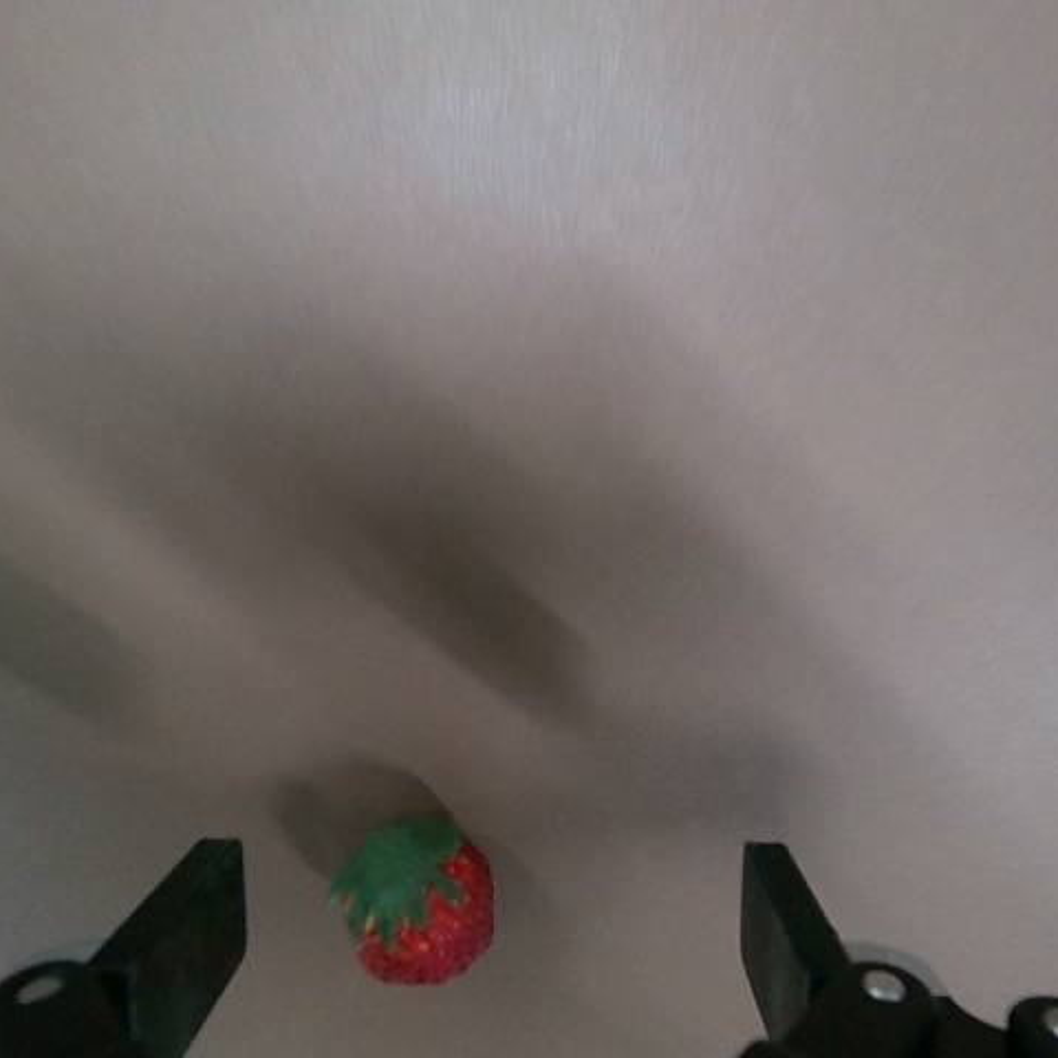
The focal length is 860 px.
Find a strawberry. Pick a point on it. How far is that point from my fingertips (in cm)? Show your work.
Where the fingertips would meet: pixel (495, 861), depth ≈ 16.4 cm
Strawberry: pixel (413, 891), depth ≈ 15.9 cm
Forward = object depth − fingertip depth = 15.9 − 16.4 = -0.5 cm
Right of the fingertips ≈ -1.5 cm
Down from the fingertips ≈ 0.4 cm
Total distance = √(forward² + right² + down²) = √((-0.5)² + (-1.5)² + 0.4²) = 1.6 cm
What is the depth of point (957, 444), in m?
0.153
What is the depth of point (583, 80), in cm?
13.4
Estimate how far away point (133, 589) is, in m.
0.155
